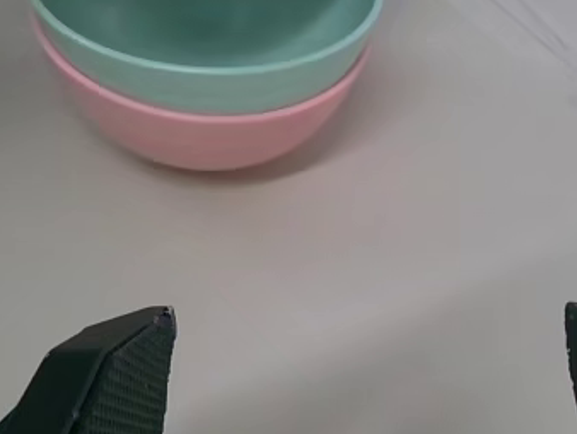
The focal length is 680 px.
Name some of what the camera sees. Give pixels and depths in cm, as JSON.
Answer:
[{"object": "pink bowl", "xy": [207, 132], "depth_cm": 24.7}]

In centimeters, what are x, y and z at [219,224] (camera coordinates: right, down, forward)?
(-2.7, 0.3, 26.9)

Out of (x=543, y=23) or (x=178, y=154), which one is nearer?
(x=178, y=154)

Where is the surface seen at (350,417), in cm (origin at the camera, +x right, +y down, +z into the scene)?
(2.1, 6.8, 22.3)

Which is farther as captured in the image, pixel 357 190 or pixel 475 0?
pixel 475 0

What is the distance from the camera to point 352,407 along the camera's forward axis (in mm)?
227

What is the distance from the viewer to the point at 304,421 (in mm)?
221

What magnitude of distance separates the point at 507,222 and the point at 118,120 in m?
0.170

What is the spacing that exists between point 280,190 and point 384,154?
55mm

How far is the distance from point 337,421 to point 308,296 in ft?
0.169

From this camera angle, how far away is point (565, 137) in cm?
33.9

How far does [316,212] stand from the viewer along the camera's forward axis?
281 mm

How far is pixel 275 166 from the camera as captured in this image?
11.53 inches

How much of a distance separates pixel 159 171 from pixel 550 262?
17.0 centimetres

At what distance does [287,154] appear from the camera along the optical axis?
0.979ft

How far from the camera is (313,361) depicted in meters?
0.238

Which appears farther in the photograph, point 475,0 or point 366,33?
point 475,0

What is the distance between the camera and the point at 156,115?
0.242m
